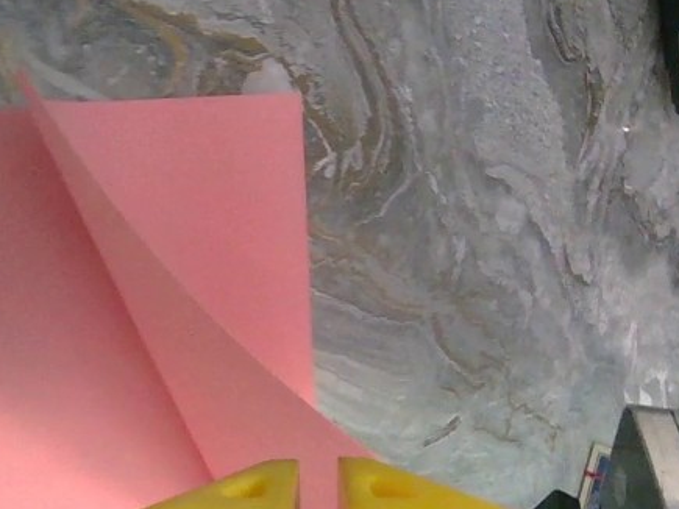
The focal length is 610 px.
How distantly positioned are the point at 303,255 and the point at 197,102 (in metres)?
0.054

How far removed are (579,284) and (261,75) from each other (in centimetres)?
22.0

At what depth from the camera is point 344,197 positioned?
0.615 ft

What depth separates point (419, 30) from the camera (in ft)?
0.665

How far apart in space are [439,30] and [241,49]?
8.5 cm

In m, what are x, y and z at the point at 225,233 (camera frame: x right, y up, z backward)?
(-0.029, 0.005, -0.157)

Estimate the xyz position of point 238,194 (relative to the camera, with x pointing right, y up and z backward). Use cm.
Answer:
(-2.6, 1.6, -15.8)

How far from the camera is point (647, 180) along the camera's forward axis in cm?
36.3

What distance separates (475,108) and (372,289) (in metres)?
0.082

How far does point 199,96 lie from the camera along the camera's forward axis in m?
0.147

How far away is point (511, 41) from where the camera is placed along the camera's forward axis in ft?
0.796

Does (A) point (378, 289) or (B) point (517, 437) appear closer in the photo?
(A) point (378, 289)

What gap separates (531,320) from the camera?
0.283 meters

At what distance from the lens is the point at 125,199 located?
13.6 centimetres

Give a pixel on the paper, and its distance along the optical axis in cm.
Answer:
(35, 323), 12.4 cm

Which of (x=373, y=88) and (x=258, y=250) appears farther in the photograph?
(x=373, y=88)

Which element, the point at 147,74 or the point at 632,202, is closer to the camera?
the point at 147,74

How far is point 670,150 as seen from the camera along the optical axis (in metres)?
0.387
